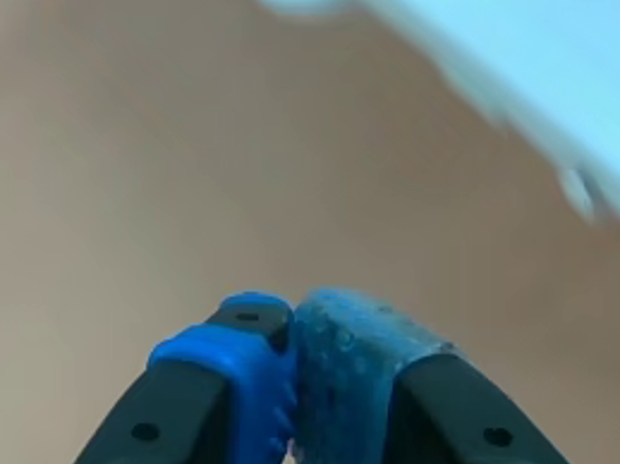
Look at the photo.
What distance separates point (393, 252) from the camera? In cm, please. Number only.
56.1
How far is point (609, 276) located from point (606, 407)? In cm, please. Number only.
7.2
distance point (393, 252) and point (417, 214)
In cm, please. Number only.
2.7
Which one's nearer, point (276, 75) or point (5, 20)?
point (276, 75)
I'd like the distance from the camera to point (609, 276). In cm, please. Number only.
51.4
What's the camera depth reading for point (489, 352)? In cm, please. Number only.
51.7
